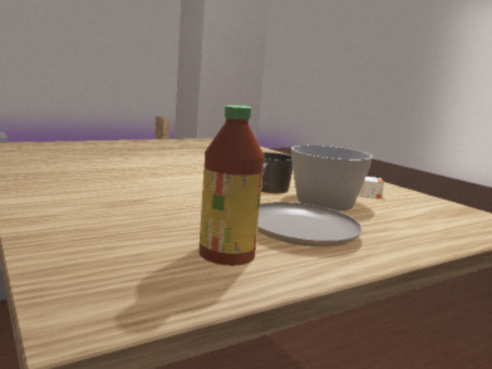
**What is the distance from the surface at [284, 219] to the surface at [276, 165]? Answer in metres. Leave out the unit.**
0.160

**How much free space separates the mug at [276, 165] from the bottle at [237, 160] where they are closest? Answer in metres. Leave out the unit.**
0.236

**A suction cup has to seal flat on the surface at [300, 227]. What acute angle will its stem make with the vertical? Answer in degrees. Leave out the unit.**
0

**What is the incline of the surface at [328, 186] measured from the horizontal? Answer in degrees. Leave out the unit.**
77

